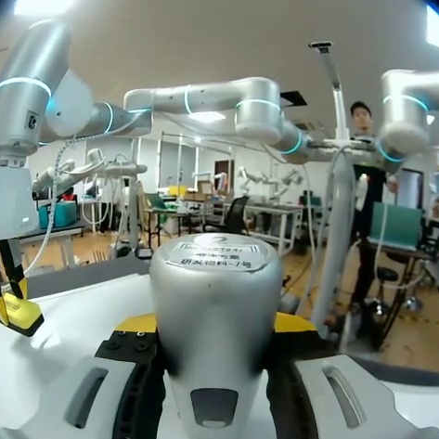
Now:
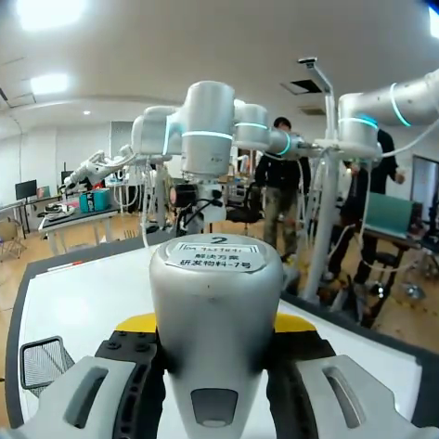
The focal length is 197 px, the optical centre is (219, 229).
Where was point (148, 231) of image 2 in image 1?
[120, 253]
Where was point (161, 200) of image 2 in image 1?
[133, 219]
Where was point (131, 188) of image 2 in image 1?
[103, 205]
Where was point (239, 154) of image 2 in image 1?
[217, 172]
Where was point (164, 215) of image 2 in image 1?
[137, 236]
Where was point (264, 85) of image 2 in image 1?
hidden
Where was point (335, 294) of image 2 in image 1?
[343, 320]
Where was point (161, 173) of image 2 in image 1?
[135, 187]
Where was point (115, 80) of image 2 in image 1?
[94, 85]
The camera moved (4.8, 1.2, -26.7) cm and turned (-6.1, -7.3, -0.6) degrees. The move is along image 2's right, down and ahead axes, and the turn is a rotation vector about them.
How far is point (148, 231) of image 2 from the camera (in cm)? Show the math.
Match in image 1: (120, 253)
Lens distortion: too large to triangulate
Depth ≈ 241.1 cm
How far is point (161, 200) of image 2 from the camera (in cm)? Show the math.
Match in image 1: (133, 219)
Lens distortion: too large to triangulate
Depth ≈ 234.5 cm
